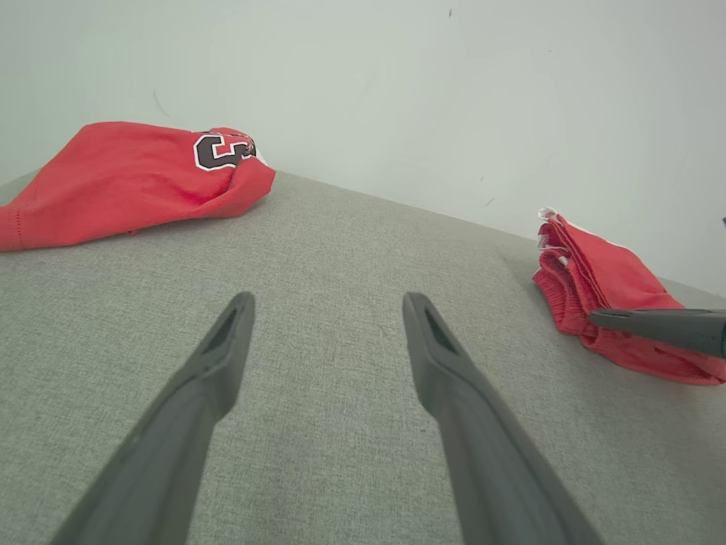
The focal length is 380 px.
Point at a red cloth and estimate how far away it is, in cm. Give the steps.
Position in the image: (135, 177)
Edges: (18, 195), (255, 154)
Apparent size = √((255 − 18)² + (195 − 154)²) = 241 px
True size ≈ 18.7 cm
Distance from the camera = focal length × true size / apparent size = 380 × 18.7 / 241 = 29.5 cm
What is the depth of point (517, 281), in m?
0.358
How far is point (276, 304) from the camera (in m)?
0.252
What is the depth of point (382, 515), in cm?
17.3
